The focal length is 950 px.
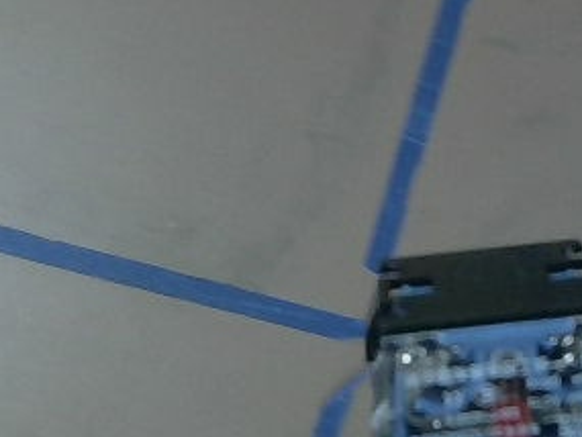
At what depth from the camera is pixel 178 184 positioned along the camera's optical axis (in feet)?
1.15

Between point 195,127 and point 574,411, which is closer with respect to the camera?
point 574,411

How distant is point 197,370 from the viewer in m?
0.37

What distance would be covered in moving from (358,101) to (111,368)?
0.14 metres

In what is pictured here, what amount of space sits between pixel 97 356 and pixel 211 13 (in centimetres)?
13.4

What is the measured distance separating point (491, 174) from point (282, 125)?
3.11 inches

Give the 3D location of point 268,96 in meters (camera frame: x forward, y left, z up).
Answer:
(0.342, 0.008, 0.044)

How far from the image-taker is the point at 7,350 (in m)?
0.37

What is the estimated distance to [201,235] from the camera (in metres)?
0.35

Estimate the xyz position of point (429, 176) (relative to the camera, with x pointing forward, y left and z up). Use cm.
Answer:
(34.7, -5.1, 1.5)

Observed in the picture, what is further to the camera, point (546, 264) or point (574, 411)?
point (546, 264)

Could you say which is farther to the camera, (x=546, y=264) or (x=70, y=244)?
(x=70, y=244)

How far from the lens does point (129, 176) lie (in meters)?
0.35

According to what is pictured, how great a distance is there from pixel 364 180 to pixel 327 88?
1.43 inches

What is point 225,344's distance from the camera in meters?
0.36

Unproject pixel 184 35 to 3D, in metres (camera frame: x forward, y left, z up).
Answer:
(0.338, 0.037, 0.064)

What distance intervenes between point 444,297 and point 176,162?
22.4 centimetres

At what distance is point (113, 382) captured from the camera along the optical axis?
0.37 meters

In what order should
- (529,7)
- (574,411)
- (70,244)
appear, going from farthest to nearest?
(70,244) → (529,7) → (574,411)

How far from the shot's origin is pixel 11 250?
35.8 centimetres

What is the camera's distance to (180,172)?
0.35m

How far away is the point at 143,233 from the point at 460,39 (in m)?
0.14

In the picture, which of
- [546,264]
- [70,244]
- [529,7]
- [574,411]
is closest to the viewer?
[574,411]
